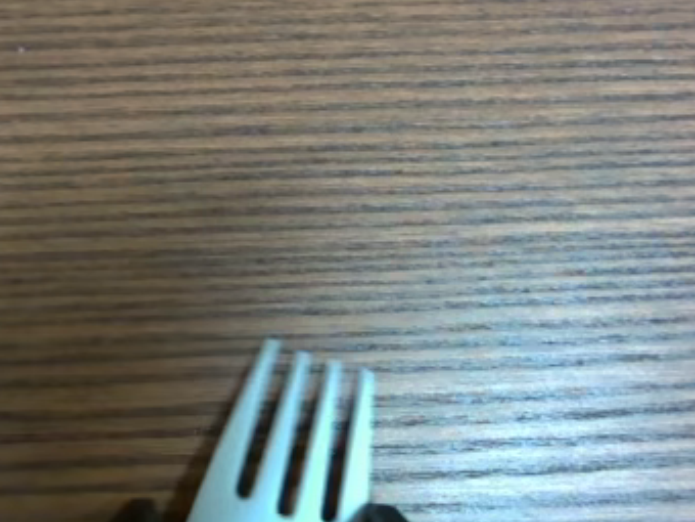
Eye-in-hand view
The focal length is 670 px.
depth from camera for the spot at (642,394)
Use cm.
Along the camera's viewing axis, the spot at (642,394) is 11.4 centimeters out.
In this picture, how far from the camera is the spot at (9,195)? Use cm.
In this image, the depth of the spot at (9,195) is roughly 10.9 centimeters.
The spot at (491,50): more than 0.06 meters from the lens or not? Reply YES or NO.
YES
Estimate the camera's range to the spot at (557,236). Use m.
Looking through the camera, the spot at (557,236) is about 0.120 meters away.
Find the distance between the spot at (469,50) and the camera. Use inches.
Looking through the camera, the spot at (469,50) is about 5.0 inches away.
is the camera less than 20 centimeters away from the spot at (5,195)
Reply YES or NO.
YES
